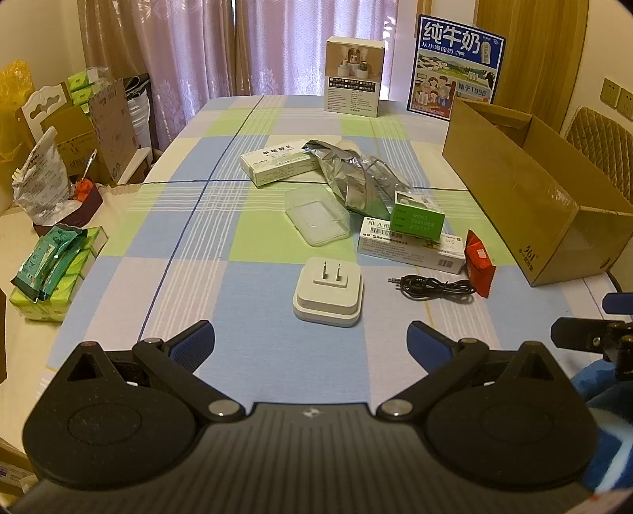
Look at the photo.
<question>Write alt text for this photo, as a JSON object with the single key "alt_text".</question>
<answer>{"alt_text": "A black two-fingered gripper in front of a table with a pastel checked cloth, holding boxes, a silver pouch, a plug adapter and a coiled black cable."}</answer>
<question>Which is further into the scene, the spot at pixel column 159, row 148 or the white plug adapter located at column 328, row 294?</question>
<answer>The spot at pixel column 159, row 148.</answer>
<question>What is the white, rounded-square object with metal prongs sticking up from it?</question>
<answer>It is a plug-in power adapter or charger, lying with its prongs facing up.</answer>
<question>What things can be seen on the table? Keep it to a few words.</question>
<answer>Cardboard box, small cartons, silver pouch, clear plastic tray, white plug adapter, black cable, red packet, blue sign</answer>
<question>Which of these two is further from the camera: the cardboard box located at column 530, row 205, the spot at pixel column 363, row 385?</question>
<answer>Farther: the cardboard box located at column 530, row 205</answer>
